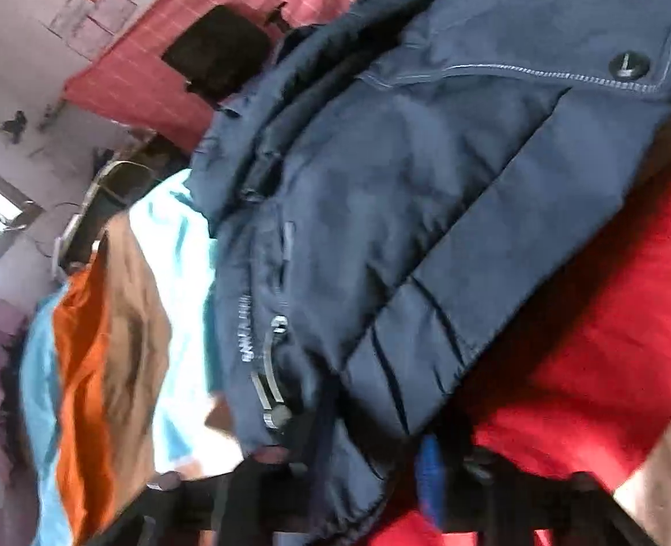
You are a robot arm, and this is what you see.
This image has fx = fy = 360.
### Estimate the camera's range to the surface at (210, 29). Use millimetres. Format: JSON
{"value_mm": 1386}

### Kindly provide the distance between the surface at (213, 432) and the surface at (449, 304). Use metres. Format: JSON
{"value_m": 0.196}

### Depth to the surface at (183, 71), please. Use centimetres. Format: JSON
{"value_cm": 140.0}

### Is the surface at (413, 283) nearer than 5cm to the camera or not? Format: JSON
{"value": false}

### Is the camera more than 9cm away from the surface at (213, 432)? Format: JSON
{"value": true}

